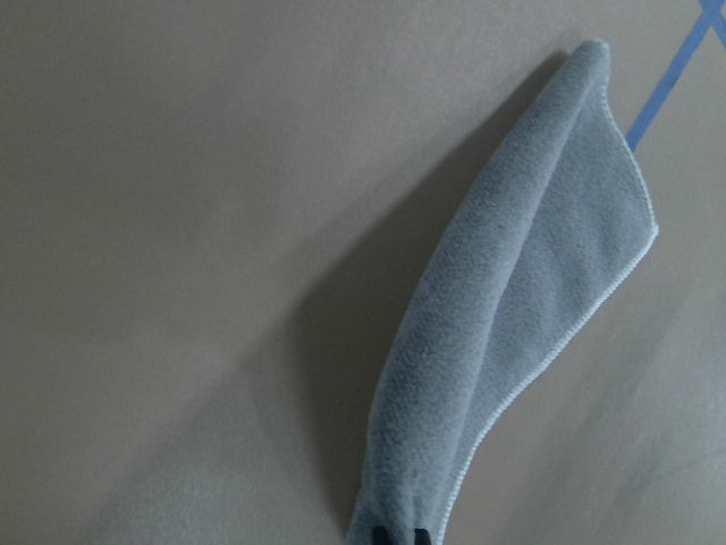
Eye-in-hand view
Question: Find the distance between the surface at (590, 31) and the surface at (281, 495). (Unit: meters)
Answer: 0.269 m.

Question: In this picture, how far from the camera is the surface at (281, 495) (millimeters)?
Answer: 236 mm.

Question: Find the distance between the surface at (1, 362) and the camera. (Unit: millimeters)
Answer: 184 mm.

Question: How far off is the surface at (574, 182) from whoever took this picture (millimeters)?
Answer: 258 mm.

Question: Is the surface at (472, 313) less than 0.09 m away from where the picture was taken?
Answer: No.

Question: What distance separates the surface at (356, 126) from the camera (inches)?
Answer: 8.8 in.

